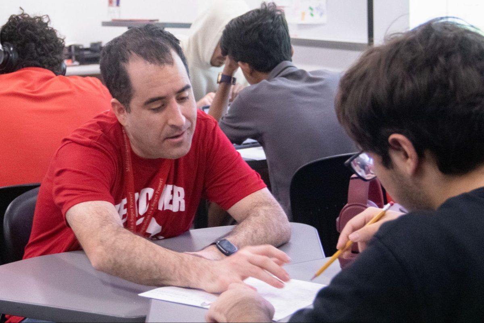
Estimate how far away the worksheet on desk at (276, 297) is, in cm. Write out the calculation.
Endpoints: (139, 295), (313, 300)
Physical size ~ 22.5 cm
Size in pixels = sqrt((313 - 139)**2 + (300 - 295)**2) = 174 px
Focal length ~ 1060 px
Depth = focal length * physical size / size in pixels = 1060 * 22.5 / 174 = 137.1 cm
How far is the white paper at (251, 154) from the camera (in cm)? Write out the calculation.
Endpoints: (241, 155), (264, 152)
Physical size ~ 5.2 cm
Size in pixels = sqrt((264 - 241)**2 + (155 - 152)**2) = 23 px
Depth = focal length * physical size / size in pixels = 1060 * 5.2 / 23 = 239.7 cm
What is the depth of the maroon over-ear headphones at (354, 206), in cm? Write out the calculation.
Endpoints: (371, 180), (341, 268)
Physical size ~ 13.7 cm
Size in pixels = sqrt((371 - 341)**2 + (268 - 180)**2) = 93 px
Depth = focal length * physical size / size in pixels = 1060 * 13.7 / 93 = 156.2 cm
